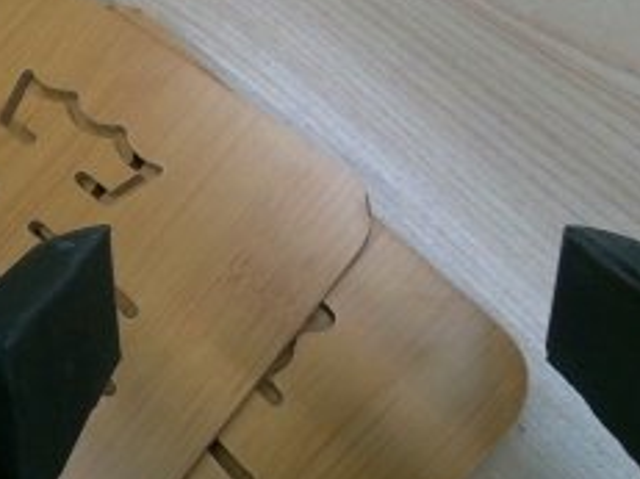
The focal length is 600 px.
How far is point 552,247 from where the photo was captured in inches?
5.37

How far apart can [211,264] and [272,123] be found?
0.036m

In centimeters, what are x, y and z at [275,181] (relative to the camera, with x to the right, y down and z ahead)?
(-1.0, -1.3, 13.6)

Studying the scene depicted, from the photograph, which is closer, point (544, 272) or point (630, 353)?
point (630, 353)

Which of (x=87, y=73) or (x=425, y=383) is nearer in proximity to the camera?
(x=425, y=383)

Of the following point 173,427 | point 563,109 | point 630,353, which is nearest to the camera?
point 630,353

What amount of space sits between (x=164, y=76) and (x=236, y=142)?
26 mm

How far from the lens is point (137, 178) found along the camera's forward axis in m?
0.138

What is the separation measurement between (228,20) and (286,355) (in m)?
0.089

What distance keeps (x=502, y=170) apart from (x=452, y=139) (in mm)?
13

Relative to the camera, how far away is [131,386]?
0.413ft

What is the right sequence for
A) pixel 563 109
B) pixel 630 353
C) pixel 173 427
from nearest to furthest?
1. pixel 630 353
2. pixel 173 427
3. pixel 563 109

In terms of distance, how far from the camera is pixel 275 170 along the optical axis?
0.447 ft

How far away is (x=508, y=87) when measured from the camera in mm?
147

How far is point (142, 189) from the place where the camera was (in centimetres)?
13.7

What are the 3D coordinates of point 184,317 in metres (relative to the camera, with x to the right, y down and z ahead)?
(-0.029, 0.017, 0.129)

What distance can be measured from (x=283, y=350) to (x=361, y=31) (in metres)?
0.083

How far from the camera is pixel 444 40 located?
5.95 inches

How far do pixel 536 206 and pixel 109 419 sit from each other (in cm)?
10.4

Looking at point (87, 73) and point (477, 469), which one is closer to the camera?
point (477, 469)

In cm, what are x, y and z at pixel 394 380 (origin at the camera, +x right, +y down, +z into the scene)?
(1.5, 2.9, 12.4)

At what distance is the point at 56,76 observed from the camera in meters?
0.147

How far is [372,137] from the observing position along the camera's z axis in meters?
0.146
